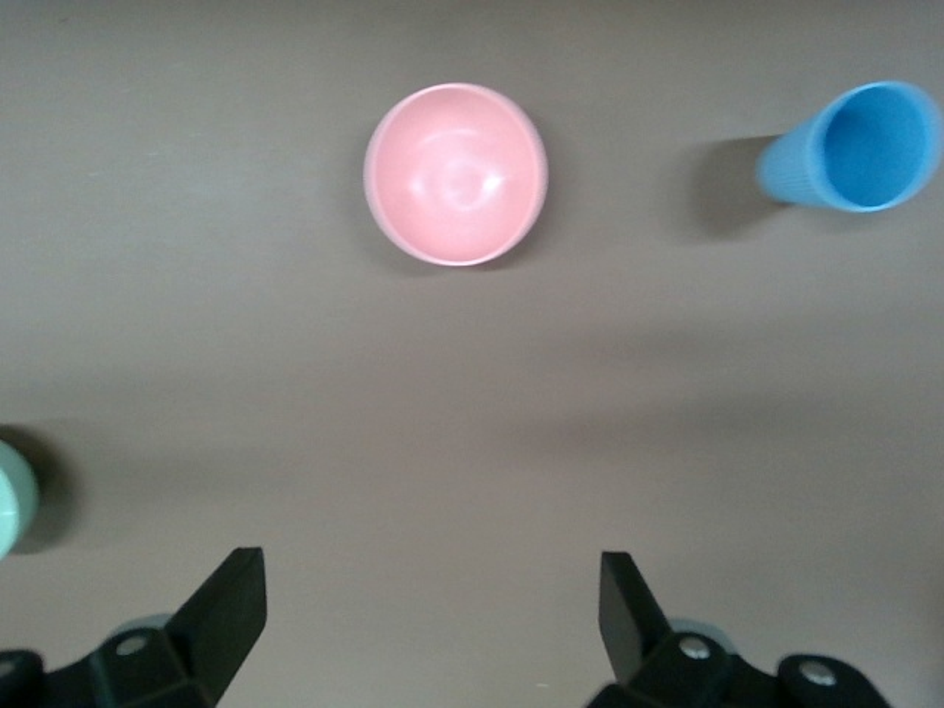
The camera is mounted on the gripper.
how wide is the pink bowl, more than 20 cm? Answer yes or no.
No.
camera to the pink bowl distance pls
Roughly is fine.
48 cm.
